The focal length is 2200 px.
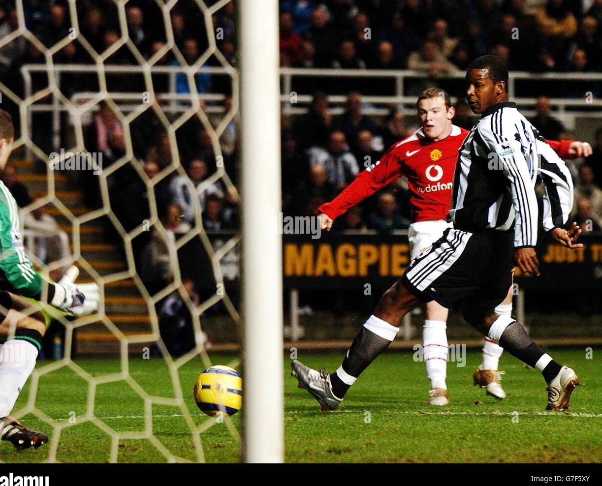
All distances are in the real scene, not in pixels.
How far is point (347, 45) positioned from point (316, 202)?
3495 mm

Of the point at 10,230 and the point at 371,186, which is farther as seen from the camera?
the point at 371,186

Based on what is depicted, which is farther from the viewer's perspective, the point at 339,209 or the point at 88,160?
the point at 88,160

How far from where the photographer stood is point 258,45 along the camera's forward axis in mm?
7134

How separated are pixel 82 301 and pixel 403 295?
2.43 metres

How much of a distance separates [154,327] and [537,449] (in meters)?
4.25

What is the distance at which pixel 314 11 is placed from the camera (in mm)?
26539

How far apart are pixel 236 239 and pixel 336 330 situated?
617 inches

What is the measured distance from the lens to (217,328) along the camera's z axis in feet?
75.0

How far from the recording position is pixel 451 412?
12.0 meters

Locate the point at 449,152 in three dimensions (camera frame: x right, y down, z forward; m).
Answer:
(0.89, -0.54, 13.20)

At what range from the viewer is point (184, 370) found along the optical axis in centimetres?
1793

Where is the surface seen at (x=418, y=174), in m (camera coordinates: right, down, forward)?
(0.71, -0.41, 13.26)

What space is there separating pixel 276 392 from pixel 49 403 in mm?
6550

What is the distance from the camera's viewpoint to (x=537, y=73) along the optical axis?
2675 centimetres

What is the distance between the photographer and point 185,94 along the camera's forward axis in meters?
23.8

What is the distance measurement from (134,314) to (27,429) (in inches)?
493

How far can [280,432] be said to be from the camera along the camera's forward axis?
729cm

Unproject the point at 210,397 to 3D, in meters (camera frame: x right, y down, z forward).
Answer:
(-0.43, 0.74, 10.49)

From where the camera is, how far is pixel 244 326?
7.26 m
